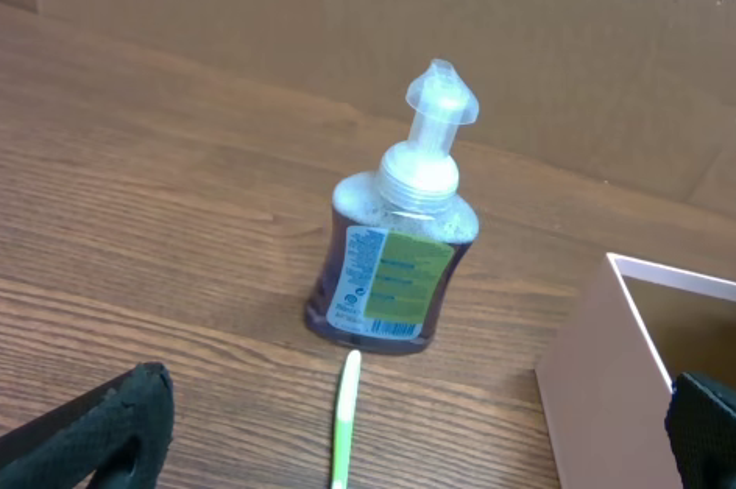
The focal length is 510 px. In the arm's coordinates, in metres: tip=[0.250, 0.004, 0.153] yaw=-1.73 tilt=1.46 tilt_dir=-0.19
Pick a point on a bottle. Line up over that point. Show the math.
Bottle: pixel (403, 217)
Where the gripper would land: below the image
Offset right in the image ≈ 0.008 m
Offset up in the image ≈ 0.152 m
Image right, in the arm's axes = (cos(yaw), sin(yaw)) = (cos(-1.73), sin(-1.73)) = (-0.159, -0.987)
Image up, in the arm's axes = (-sin(yaw), cos(yaw)) = (0.987, -0.159)
Move = offset right × image right + offset up × image up = 0.008 × (-0.159, -0.987) + 0.152 × (0.987, -0.159) = (0.149, -0.032) m
Target = tip + move = (0.250, 0.004) + (0.149, -0.032) = (0.399, -0.028) m
Length of the move = √(0.149² + (-0.032)²) = 0.152 m
Lined up to begin with (within 0.02 m)? 0.152 ≥ 0.02, so no
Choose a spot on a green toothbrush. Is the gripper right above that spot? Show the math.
Green toothbrush: pixel (351, 369)
Where the gripper would land: below the image
Offset right in the image ≈ 0.005 m
Offset up in the image ≈ 0.128 m
Image right, in the arm's axes = (cos(yaw), sin(yaw)) = (cos(-1.73), sin(-1.73)) = (-0.159, -0.987)
Image up, in the arm's axes = (-sin(yaw), cos(yaw)) = (0.987, -0.159)
Move = offset right × image right + offset up × image up = 0.005 × (-0.159, -0.987) + 0.128 × (0.987, -0.159) = (0.126, -0.025) m
Target = tip + move = (0.250, 0.004) + (0.126, -0.025) = (0.376, -0.021) m
Length of the move = √(0.126² + (-0.025)²) = 0.128 m
Lined up (within 0.02 m)? 0.128 ≥ 0.02, so no
